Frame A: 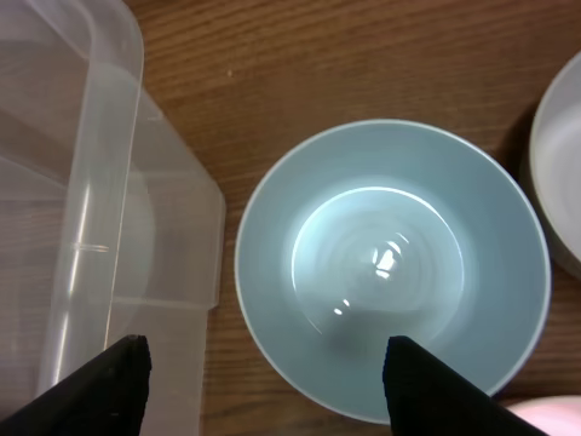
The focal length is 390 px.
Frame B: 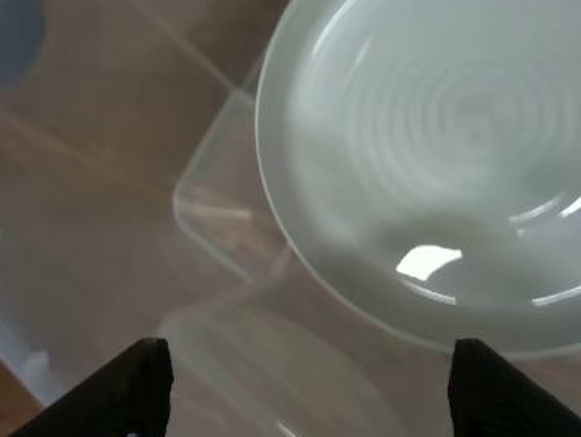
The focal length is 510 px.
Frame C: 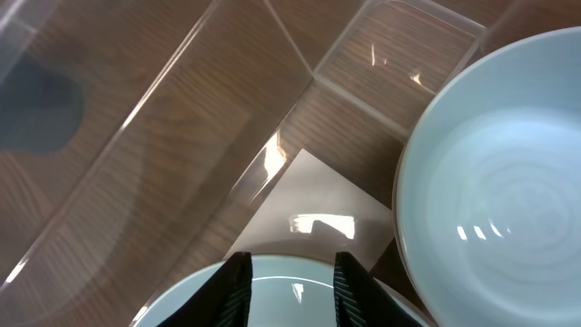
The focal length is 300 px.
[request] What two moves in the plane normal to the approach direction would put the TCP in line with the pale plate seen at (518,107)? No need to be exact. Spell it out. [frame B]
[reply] Right nine centimetres; up one centimetre.
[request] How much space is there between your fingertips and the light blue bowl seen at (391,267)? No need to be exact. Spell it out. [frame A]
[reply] Twelve centimetres.
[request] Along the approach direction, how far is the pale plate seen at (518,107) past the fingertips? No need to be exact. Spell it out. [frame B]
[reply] Fifteen centimetres.
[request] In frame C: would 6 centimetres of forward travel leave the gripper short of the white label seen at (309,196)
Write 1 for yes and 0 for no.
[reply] 1
